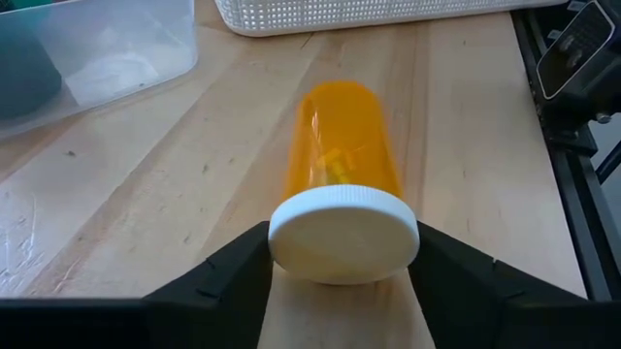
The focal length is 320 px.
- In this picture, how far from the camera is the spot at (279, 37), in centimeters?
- 21.7 cm.
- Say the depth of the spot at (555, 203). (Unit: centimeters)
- 14.4 cm.
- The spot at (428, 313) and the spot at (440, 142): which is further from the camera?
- The spot at (440, 142).
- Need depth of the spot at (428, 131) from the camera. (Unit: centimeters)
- 16.9 cm.
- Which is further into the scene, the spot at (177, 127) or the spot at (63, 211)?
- The spot at (177, 127).
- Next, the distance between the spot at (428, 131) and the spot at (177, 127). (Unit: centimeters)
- 13.0 cm.
